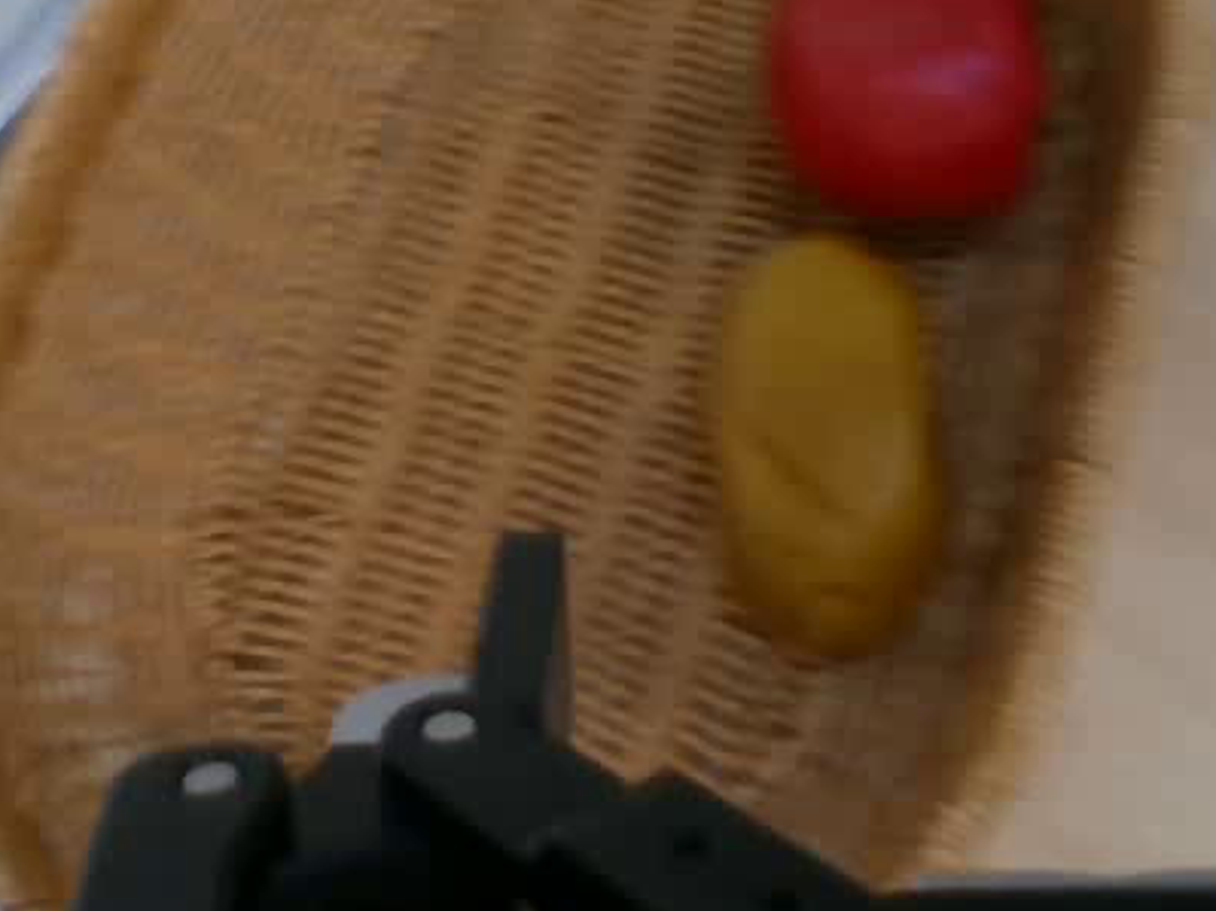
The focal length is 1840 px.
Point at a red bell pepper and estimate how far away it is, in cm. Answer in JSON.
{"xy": [906, 62], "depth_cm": 41.3}
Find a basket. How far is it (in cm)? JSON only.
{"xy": [324, 300], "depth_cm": 49.0}
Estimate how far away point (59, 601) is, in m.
0.440
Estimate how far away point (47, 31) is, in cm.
55.8
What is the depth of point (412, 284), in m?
0.489
